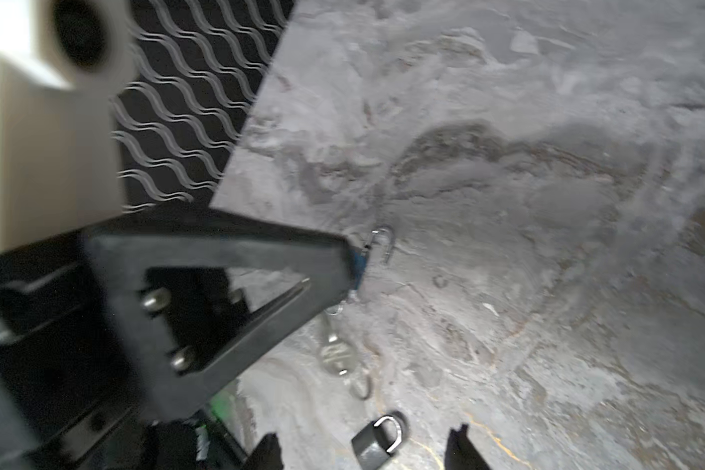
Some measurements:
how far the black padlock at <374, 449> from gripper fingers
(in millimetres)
216 millimetres from the fingertips.
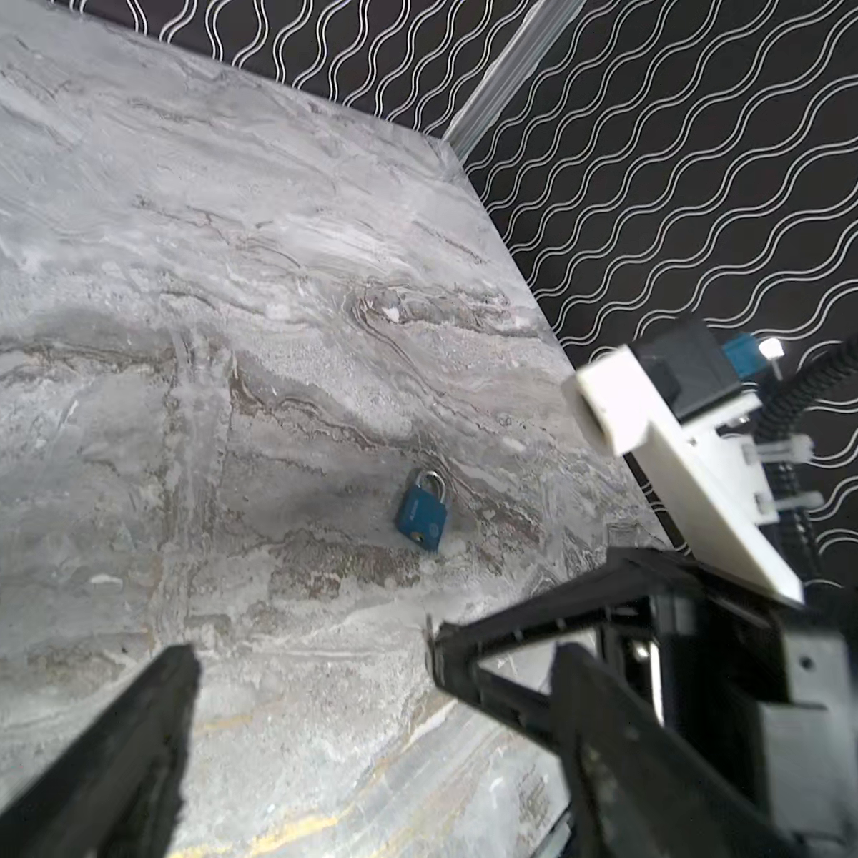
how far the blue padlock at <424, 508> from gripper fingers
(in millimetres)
285 millimetres from the fingertips.
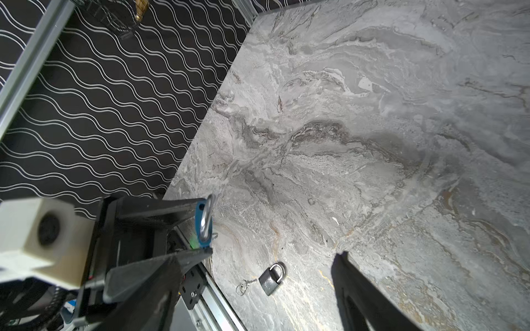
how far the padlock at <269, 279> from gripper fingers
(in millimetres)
278 millimetres from the fingertips.
